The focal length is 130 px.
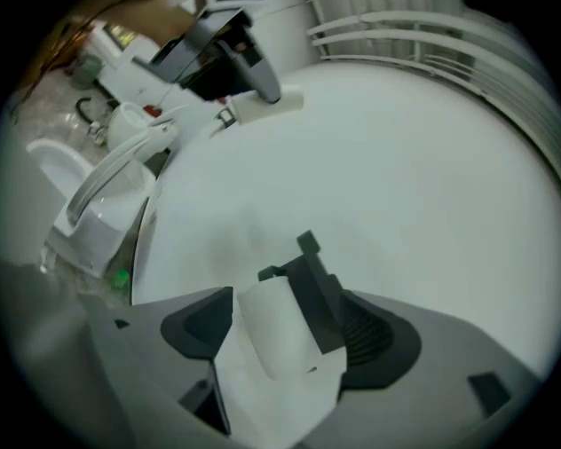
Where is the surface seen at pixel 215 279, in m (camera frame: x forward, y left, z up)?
(0.286, 0.154, -0.131)

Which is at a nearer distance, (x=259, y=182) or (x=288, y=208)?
(x=288, y=208)

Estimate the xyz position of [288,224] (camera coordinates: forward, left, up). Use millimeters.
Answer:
(275, -17, -1)

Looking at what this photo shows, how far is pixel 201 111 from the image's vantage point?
1131 mm

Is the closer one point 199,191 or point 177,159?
point 199,191

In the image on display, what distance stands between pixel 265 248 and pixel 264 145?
0.39 meters

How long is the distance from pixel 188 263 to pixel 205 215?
15.8cm

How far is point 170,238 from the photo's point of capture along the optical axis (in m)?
0.43

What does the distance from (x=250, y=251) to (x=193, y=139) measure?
4.681 ft

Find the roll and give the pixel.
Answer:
(268, 330)

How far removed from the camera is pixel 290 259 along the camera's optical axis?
244 mm

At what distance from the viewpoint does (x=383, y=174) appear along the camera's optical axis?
0.23 m

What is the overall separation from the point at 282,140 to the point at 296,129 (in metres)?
0.07

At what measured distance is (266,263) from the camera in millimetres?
258

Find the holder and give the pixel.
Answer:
(312, 277)

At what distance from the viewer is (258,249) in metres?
0.28

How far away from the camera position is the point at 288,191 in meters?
0.31

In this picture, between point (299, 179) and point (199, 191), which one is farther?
point (199, 191)

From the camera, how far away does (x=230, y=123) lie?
745mm
